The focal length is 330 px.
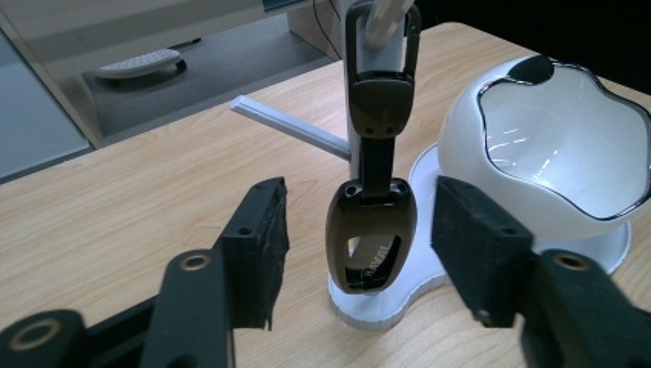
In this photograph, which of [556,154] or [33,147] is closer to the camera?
[556,154]

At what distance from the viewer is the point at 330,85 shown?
0.443 m

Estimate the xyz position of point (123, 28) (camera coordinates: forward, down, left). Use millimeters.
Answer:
(1167, -552, 714)

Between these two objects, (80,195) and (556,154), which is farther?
(80,195)

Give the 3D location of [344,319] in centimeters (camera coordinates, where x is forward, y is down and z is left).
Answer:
(22.6, 9.2, -1.3)

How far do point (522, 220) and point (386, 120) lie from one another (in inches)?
5.58

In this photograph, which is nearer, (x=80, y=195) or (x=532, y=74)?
(x=532, y=74)

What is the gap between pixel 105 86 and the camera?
1717 mm

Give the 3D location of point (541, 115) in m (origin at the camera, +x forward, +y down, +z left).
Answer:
(0.264, -0.055, -0.172)

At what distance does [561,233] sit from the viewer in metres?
0.202

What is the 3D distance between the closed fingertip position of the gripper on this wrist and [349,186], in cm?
2.3

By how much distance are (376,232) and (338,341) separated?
11.4 centimetres

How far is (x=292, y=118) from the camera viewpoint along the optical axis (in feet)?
0.444

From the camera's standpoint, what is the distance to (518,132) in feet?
0.890

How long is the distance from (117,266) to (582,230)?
1.100 feet

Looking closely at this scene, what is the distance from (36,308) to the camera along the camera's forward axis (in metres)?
0.251

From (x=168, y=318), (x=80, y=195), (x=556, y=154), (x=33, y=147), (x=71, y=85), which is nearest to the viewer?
(x=168, y=318)

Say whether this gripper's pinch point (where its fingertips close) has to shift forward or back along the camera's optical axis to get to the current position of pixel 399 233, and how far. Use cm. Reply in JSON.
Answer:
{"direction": "forward", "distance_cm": 3.3}

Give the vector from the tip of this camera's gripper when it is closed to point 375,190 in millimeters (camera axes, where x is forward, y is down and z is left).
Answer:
(18, -5, -10)

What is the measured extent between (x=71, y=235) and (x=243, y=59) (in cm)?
170.8

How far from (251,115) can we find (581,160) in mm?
260

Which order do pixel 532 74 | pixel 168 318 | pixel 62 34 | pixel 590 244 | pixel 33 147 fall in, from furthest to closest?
pixel 33 147, pixel 62 34, pixel 590 244, pixel 532 74, pixel 168 318

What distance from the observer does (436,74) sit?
1.461ft

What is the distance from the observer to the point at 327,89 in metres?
0.436

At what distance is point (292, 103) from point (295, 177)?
0.429 feet

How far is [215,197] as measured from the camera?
317 mm

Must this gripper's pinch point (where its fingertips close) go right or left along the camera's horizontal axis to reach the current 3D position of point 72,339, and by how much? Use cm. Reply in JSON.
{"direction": "left", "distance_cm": 5.0}
